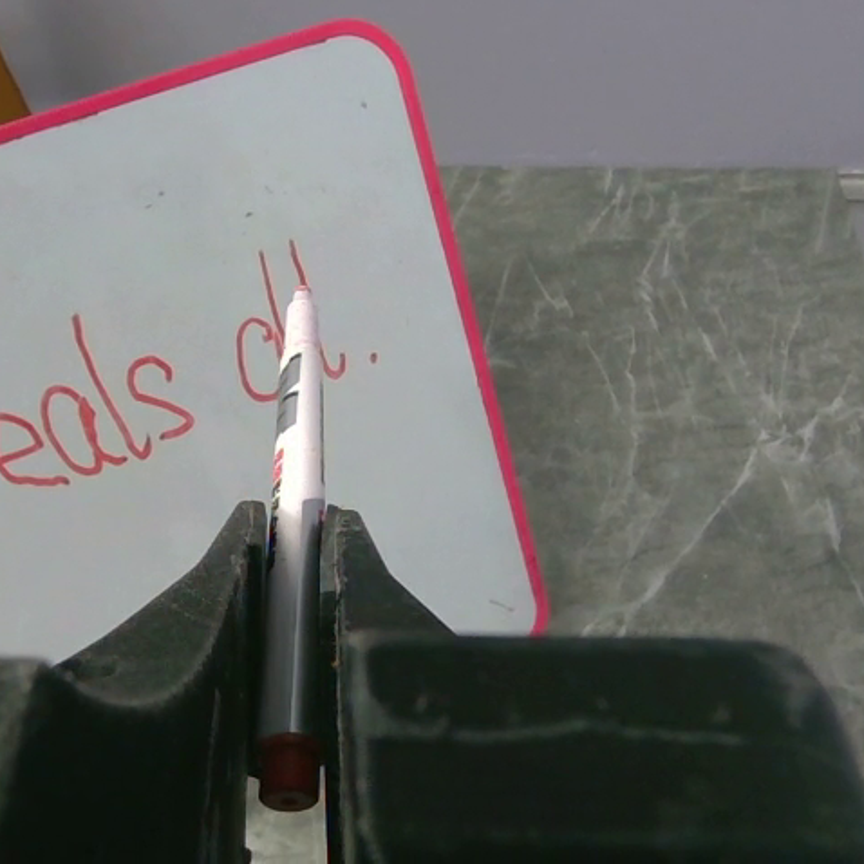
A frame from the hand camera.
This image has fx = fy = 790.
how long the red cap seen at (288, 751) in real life 10 millimetres.
